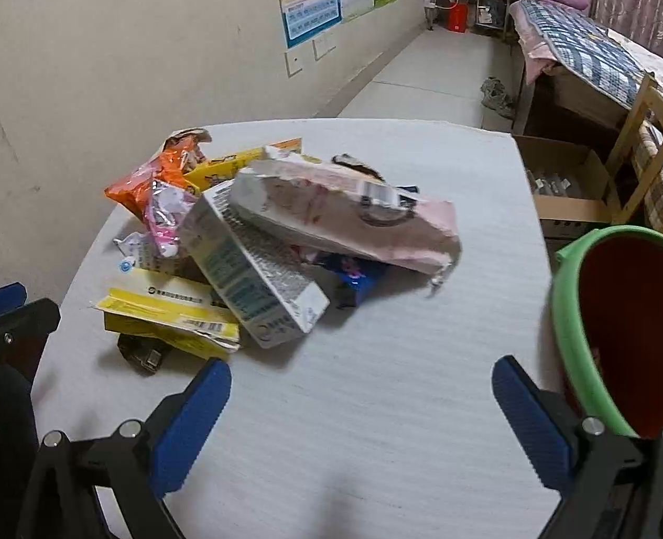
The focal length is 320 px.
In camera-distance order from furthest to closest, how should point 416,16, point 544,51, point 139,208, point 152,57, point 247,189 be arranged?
point 416,16 → point 544,51 → point 152,57 → point 139,208 → point 247,189

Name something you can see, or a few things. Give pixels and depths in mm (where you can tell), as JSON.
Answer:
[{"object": "pink-white package", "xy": [348, 216], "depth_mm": 198}, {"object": "green-rimmed red bin", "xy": [642, 337]}, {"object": "cardboard box", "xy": [568, 185], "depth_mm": 692}, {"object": "carton", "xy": [249, 275], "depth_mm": 200}]

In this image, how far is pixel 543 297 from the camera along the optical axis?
234 mm

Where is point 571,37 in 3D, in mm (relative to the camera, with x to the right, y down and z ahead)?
(716, -726, 586)

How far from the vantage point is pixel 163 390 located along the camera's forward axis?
0.775ft

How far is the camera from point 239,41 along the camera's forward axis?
65.9cm

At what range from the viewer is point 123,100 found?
0.466m

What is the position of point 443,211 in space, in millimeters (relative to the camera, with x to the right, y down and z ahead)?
(87, -46, 238)

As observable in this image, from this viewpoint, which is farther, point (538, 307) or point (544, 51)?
point (544, 51)

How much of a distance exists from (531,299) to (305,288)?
0.188 meters

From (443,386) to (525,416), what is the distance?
14.3cm

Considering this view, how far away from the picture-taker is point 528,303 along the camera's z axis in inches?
9.22

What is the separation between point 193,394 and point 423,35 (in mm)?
2631

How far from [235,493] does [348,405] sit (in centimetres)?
11.0

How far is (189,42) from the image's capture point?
533 millimetres

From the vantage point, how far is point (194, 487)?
0.189 m

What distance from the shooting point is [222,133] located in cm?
44.1

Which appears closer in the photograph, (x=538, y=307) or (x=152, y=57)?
(x=538, y=307)
